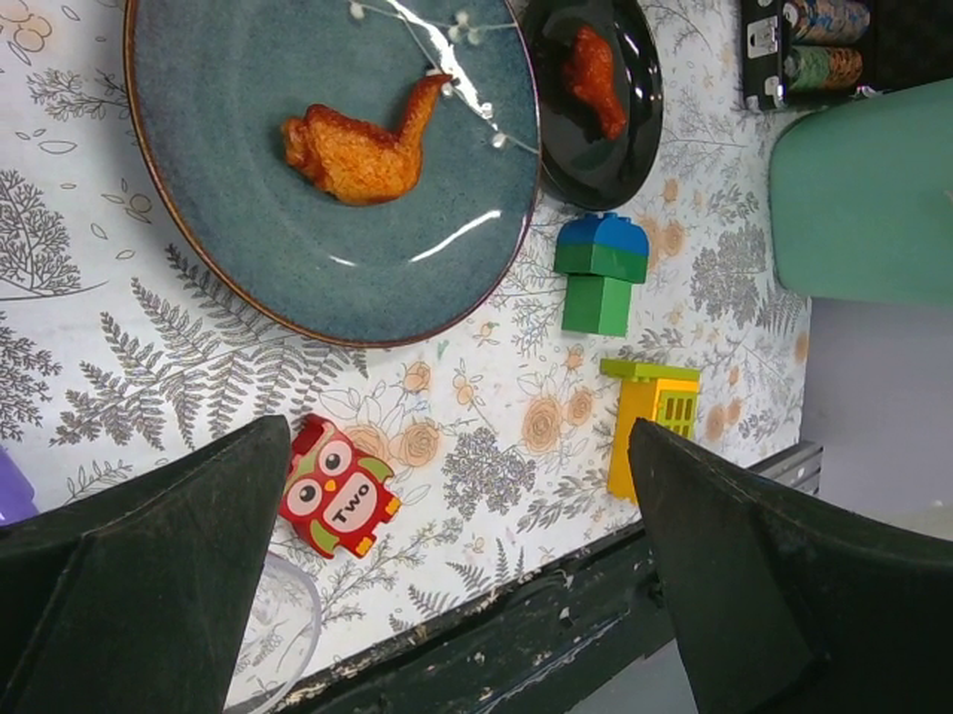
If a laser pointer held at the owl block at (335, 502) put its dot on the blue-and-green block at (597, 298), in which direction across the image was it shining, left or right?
right
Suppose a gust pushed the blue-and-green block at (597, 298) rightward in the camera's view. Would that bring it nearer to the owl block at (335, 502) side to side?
no
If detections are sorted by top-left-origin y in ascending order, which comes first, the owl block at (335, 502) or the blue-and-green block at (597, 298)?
the blue-and-green block
